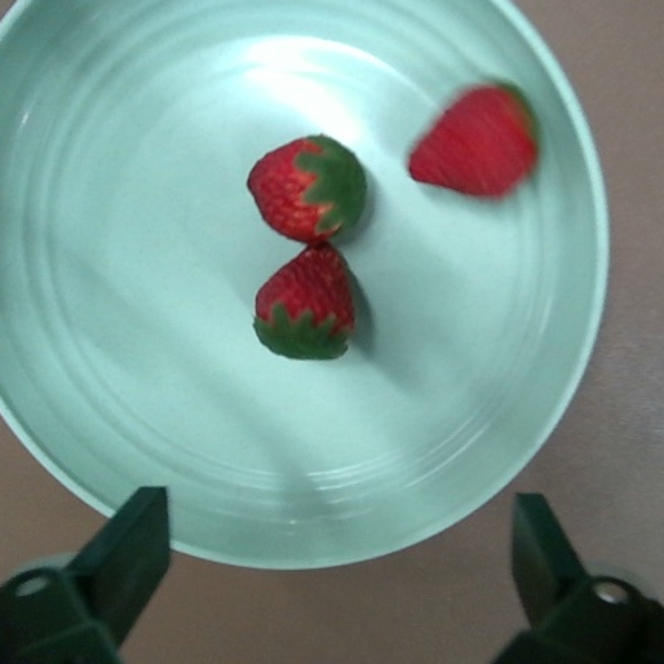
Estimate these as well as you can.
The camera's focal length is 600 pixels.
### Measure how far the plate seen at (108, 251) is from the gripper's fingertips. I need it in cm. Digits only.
11.8

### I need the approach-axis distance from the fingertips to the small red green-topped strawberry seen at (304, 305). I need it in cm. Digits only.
1.3

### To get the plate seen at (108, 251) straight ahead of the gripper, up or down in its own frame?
up

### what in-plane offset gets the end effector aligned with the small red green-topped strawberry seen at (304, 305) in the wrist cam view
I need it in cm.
1.1 left, then 6.0 up

